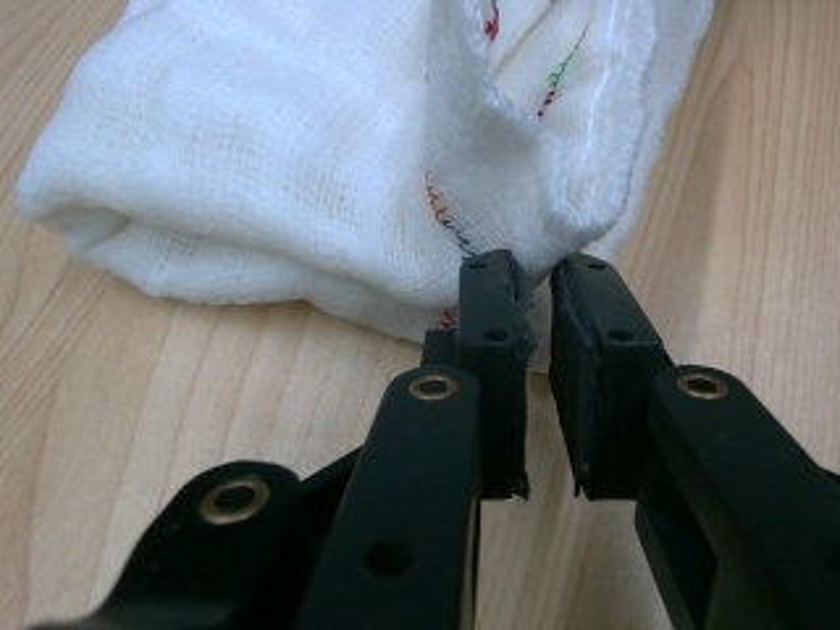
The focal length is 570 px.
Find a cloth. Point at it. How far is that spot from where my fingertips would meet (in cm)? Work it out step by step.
Where the fingertips would meet: at (518, 290), depth ~ 10.8 cm
Cloth: at (297, 148), depth ~ 11.5 cm
Ahead = object depth - fingertip depth = 11.5 - 10.8 = 0.7 cm
Right of the fingertips ~ -4.4 cm
Down from the fingertips ~ -2.9 cm
Straight-line distance = sqrt(ahead**2 + right**2 + down**2) = sqrt(0.7**2 + (-4.4)**2 + (-2.9)**2) = 5.3 cm
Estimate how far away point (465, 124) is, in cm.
9.9
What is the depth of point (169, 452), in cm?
12.0
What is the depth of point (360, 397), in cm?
12.2
